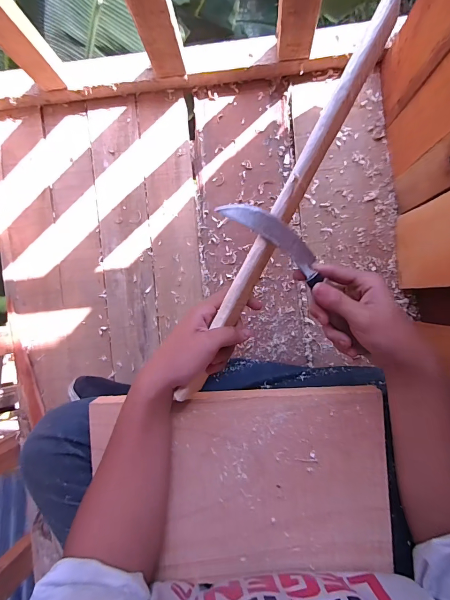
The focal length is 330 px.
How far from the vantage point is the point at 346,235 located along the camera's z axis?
564mm

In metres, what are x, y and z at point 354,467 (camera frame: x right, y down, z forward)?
(0.145, 0.188, 0.372)

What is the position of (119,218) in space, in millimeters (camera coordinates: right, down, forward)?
(-192, -148, 600)

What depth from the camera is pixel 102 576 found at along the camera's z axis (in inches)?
11.61

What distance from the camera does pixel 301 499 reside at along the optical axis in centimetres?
36.9

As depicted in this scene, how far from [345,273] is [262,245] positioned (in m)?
0.089

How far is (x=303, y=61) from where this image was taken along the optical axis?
53.6 centimetres

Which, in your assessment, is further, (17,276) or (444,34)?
(17,276)

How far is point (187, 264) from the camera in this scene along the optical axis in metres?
0.588

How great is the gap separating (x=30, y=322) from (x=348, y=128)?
663mm

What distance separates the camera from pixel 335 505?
0.372m

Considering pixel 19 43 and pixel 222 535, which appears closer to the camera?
pixel 222 535

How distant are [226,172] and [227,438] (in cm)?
43.6

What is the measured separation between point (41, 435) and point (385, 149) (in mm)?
660

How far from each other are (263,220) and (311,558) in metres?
0.371

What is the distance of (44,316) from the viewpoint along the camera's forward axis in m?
0.616

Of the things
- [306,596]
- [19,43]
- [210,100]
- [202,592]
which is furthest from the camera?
[210,100]

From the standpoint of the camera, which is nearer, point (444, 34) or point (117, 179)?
point (444, 34)

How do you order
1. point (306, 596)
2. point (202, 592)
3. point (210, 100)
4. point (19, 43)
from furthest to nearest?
point (210, 100) → point (19, 43) → point (202, 592) → point (306, 596)

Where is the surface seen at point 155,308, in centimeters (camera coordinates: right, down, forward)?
(-12.7, 1.5, 60.4)

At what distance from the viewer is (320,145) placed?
0.323 m

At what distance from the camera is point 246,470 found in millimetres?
370

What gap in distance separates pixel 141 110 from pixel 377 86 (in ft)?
1.336
